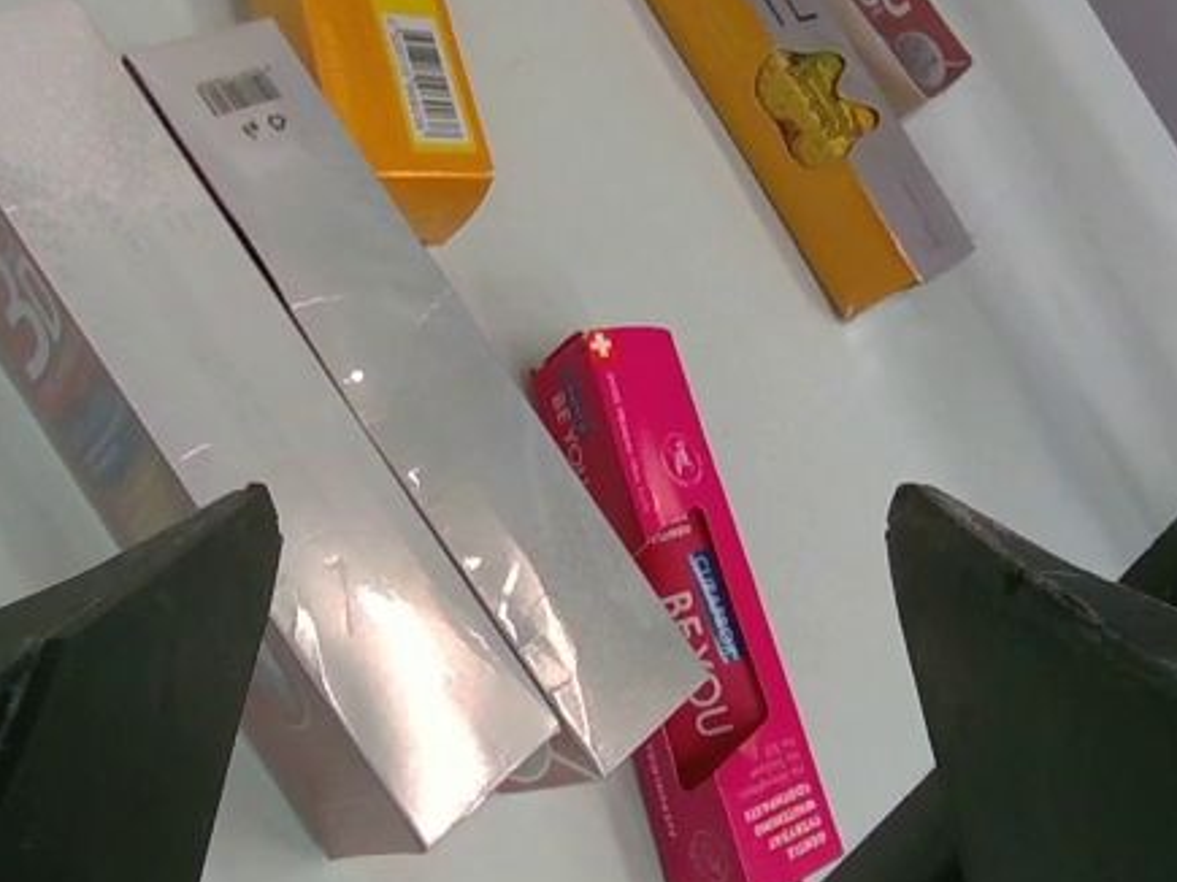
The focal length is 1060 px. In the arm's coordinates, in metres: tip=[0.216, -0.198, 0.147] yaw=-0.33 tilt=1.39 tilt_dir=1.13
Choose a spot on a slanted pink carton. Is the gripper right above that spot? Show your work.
Slanted pink carton: at (740, 818)
Where the gripper would land: (371, 638)
Offset right in the picture: about 0.113 m
Offset up in the picture: about -0.026 m
Picture right, in the arm's axes = (cos(yaw), sin(yaw)) = (cos(-0.33), sin(-0.33)) = (0.946, -0.324)
Picture up, in the arm's axes = (-sin(yaw), cos(yaw)) = (0.324, 0.946)
Move = offset right * picture right + offset up * picture up = 0.113 * (0.946, -0.324) + (-0.026) * (0.324, 0.946) = (0.098, -0.061) m
Target = tip + move = (0.216, -0.198) + (0.098, -0.061) = (0.314, -0.259) m
Length of the move = sqrt(0.098^2 + (-0.061)^2) = 0.115 m
Lined up (within 0.02 m)? 0.115 >= 0.02, so no
